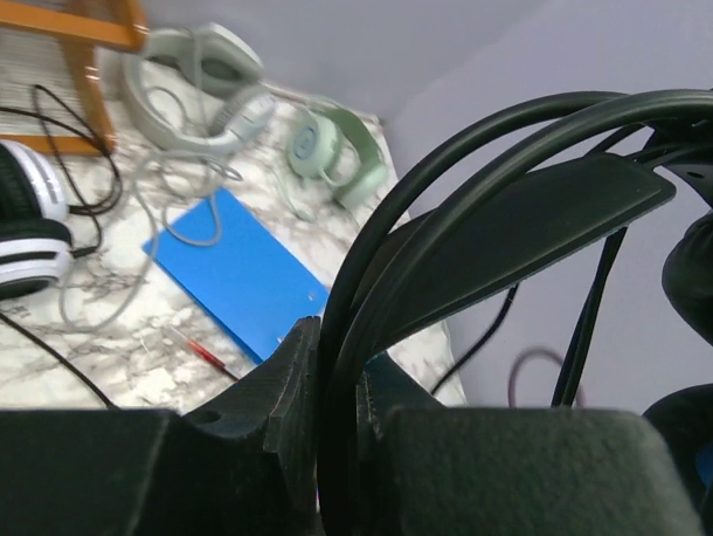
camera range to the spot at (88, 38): 41.9 centimetres
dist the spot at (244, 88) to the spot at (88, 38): 23.8 centimetres
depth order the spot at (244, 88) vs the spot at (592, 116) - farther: the spot at (244, 88)
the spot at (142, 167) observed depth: 58.3 centimetres
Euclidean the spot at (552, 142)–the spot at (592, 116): 1.1 centimetres
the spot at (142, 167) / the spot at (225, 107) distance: 13.7 centimetres
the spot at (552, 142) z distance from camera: 9.7 centimetres
